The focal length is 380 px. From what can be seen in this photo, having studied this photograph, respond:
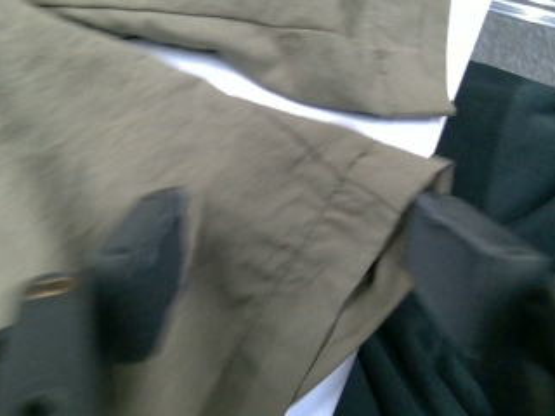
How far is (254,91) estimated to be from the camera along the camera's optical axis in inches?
5.86

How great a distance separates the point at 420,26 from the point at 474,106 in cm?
9.4

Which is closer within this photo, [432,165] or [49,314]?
[49,314]

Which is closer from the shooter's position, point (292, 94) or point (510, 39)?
point (292, 94)

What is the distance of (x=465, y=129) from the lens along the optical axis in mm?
222

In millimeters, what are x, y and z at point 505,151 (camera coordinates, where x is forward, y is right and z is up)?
(215, 129, 32)

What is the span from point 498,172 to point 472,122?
3.4 centimetres

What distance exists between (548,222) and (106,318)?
0.22 meters

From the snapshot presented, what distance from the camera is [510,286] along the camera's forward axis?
0.07 m

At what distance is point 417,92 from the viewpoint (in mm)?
143

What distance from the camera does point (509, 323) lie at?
0.07 meters

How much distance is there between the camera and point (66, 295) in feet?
0.21

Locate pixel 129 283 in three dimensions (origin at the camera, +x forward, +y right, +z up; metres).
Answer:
(0.068, -0.027, -0.014)

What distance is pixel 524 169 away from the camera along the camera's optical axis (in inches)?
8.30

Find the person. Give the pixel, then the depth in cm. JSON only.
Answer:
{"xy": [543, 148], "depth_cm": 21.4}

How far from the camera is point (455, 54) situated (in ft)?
0.49

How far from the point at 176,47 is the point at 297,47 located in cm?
5.5
